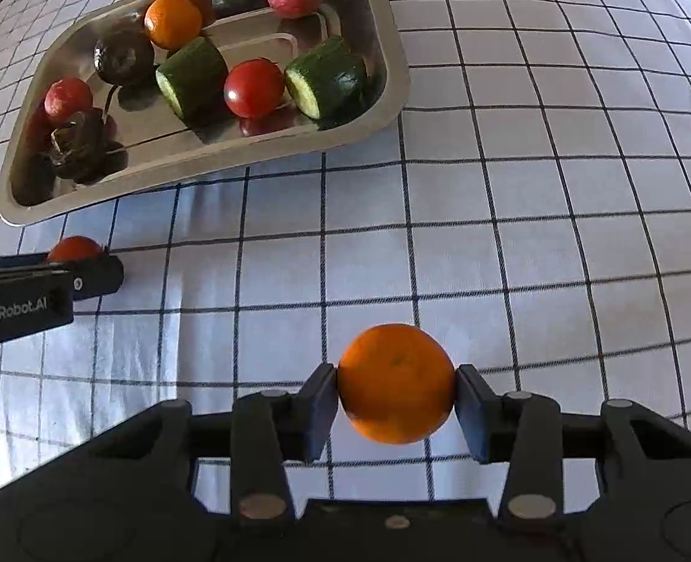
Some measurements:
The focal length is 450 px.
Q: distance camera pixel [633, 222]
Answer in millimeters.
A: Approximately 202mm.
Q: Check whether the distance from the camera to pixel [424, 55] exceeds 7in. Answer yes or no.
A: Yes.
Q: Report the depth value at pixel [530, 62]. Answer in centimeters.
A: I'd estimate 24.5cm.
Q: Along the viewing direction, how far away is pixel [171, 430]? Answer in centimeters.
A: Maybe 7.8cm.
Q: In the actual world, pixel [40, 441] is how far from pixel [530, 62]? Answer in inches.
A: My estimate is 14.3in.
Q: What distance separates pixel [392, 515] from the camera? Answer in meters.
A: Depth: 0.056m.
